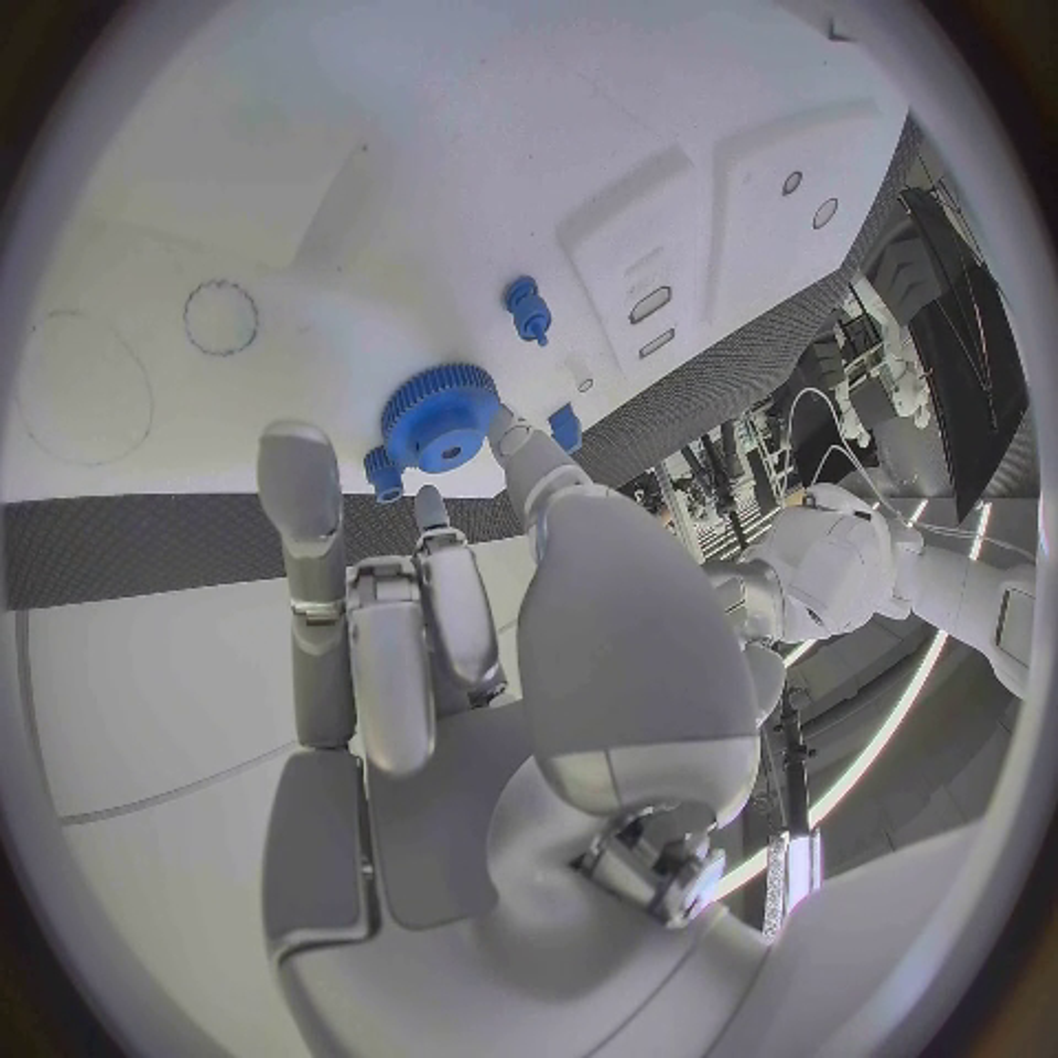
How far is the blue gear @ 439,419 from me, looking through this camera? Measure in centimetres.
Depth: 13.0 centimetres.
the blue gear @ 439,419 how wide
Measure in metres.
Best guess: 0.057 metres.
